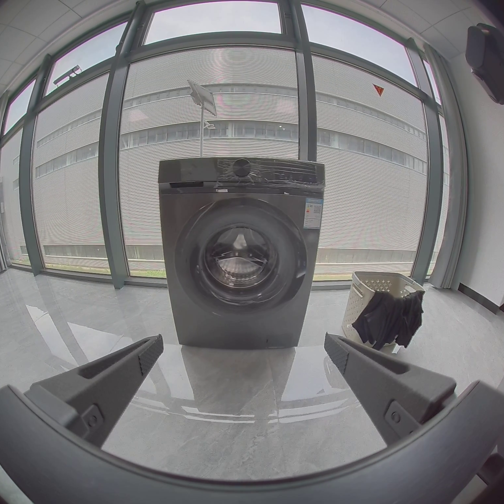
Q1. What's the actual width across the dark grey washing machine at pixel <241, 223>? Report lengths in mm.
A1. Something like 585 mm.

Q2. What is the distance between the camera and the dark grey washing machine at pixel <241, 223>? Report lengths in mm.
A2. It's 586 mm away.

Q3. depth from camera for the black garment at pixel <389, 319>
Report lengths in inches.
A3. 22.9 in from the camera.

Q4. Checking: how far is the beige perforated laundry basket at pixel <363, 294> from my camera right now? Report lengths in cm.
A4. Somewhere near 68.6 cm.

